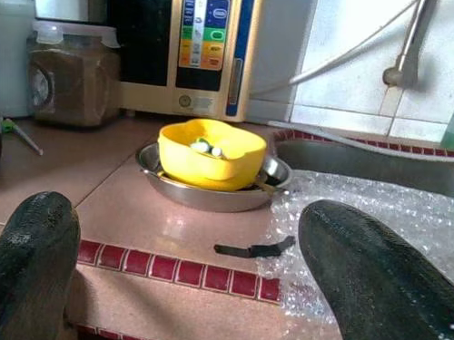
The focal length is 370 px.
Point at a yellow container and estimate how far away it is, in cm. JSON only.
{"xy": [232, 171], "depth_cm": 31.3}
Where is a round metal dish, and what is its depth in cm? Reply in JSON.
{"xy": [247, 199], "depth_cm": 32.3}
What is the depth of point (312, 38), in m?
0.67
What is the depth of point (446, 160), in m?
0.61
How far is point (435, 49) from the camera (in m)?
0.64
